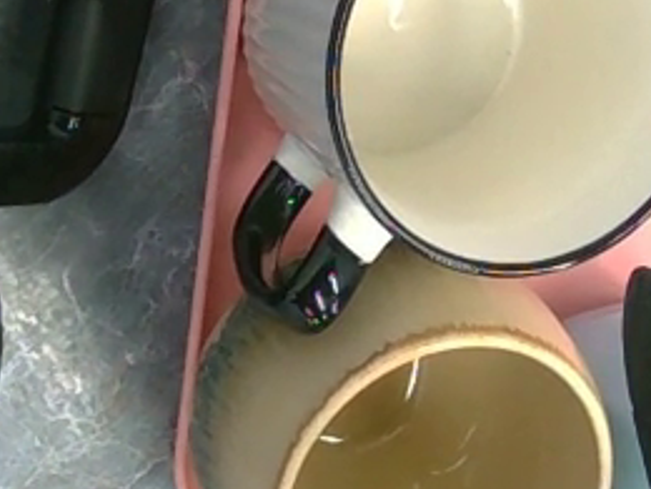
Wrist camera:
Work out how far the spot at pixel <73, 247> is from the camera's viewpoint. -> Depth: 30.3 centimeters.
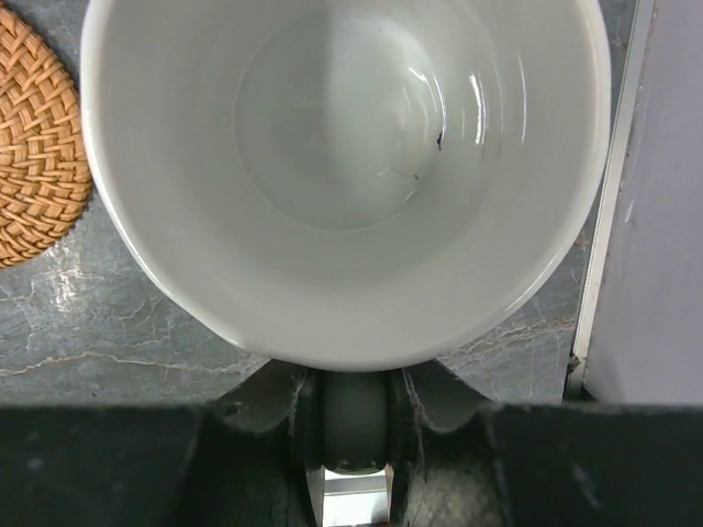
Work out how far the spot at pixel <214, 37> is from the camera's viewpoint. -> Depth: 10.1 centimeters.
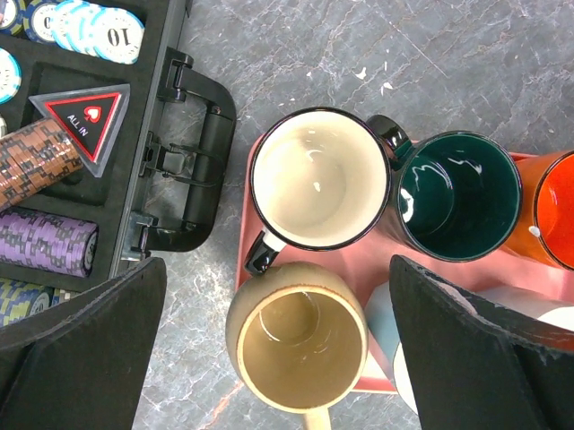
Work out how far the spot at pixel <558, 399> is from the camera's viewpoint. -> Depth: 6.1 centimeters.
